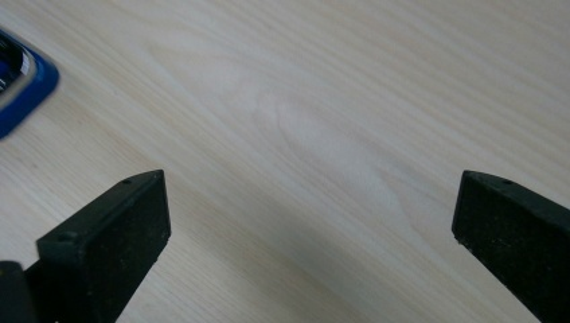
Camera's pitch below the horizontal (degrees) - 74 deg
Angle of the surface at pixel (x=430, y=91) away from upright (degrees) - 90 deg
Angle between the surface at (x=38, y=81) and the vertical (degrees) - 34 deg
